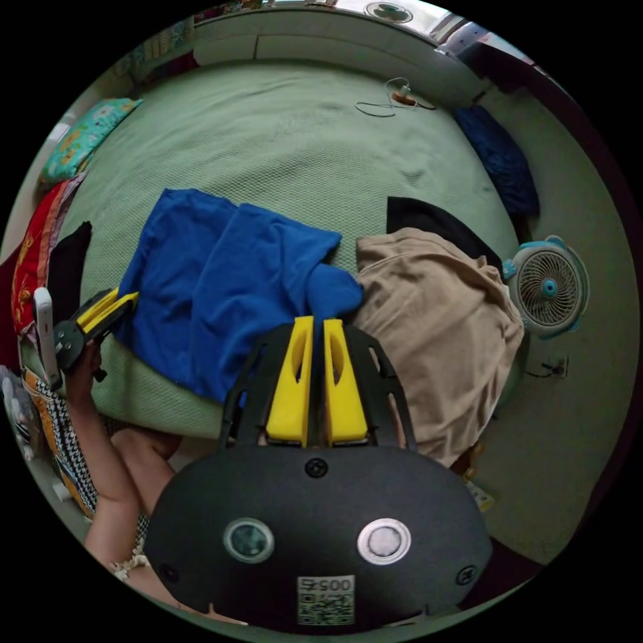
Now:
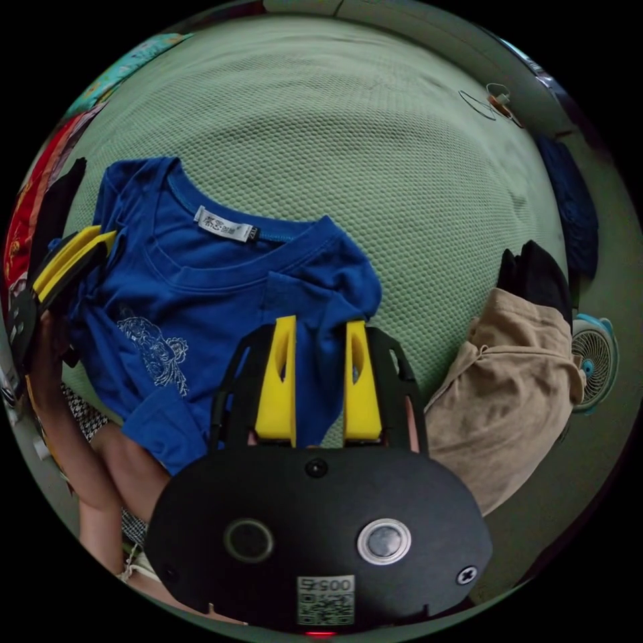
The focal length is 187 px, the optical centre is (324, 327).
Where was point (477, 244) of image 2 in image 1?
[361, 219]
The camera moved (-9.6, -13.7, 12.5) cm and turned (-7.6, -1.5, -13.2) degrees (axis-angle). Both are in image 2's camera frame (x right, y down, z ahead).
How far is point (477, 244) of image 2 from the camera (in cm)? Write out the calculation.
Same point in image 1: (361, 219)
Lens distortion: too large to triangulate
Depth ~ 23.0 cm
